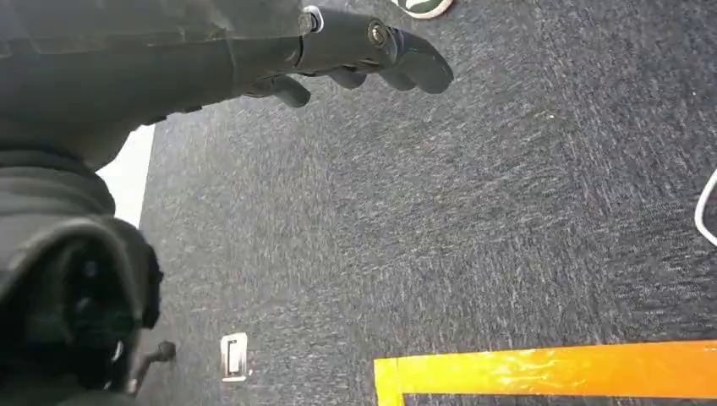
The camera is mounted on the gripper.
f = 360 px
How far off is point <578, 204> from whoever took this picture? 21.0 in
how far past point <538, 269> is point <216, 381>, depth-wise 19.7 in
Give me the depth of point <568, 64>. 23.5 in
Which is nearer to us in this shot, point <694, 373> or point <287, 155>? point <694, 373>
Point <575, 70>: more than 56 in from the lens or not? nope
